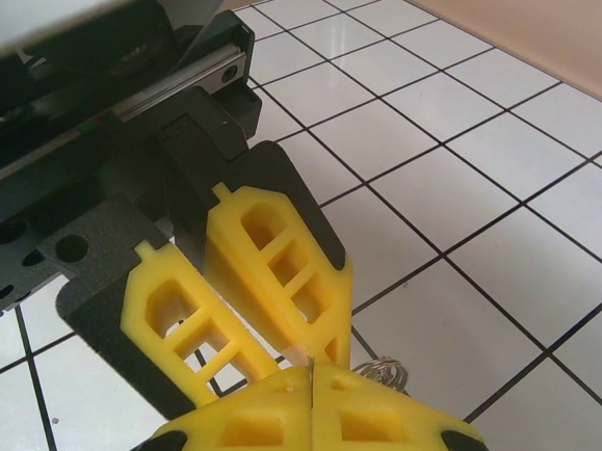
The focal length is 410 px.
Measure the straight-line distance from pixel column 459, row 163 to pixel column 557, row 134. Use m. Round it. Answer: approx 0.12 metres
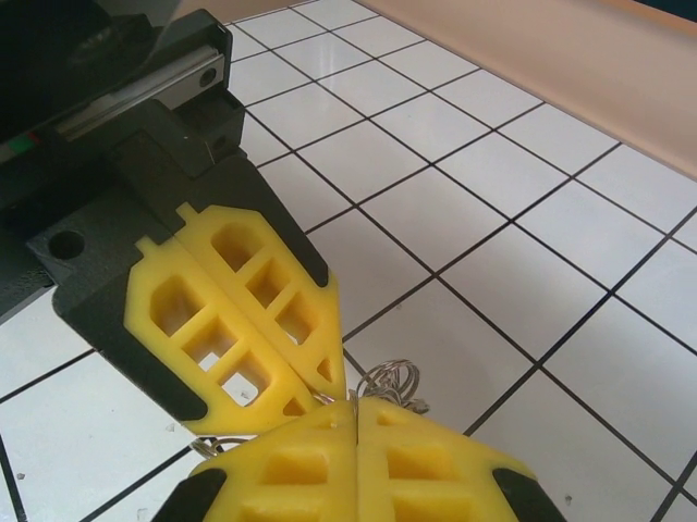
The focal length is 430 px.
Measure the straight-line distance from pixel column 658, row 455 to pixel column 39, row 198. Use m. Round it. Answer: approx 0.34 metres
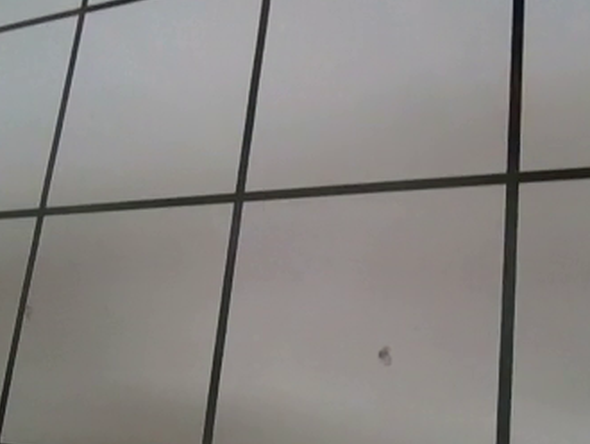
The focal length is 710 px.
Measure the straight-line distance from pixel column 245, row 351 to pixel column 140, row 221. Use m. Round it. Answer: approx 0.08 metres
